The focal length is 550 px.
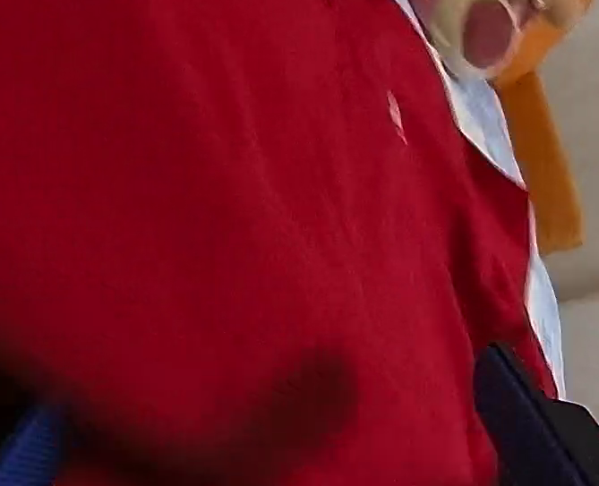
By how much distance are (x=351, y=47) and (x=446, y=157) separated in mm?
147

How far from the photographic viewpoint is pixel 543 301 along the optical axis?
948 mm

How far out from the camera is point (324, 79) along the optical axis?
1.031 ft

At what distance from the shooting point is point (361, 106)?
36.1cm

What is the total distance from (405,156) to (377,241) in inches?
4.41

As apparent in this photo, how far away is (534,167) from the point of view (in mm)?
1227

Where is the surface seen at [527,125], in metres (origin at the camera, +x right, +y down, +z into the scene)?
(0.570, -0.283, 1.263)

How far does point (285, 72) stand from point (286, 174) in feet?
0.198

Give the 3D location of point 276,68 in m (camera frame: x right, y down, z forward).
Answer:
(-0.011, -0.086, 0.263)

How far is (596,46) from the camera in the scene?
5.721ft

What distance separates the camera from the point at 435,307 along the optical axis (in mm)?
405

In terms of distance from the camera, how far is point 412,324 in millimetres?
350

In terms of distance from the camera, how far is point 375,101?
38.1 cm

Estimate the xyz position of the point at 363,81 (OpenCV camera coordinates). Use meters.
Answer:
(0.046, -0.114, 0.375)

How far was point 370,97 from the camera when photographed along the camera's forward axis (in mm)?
377
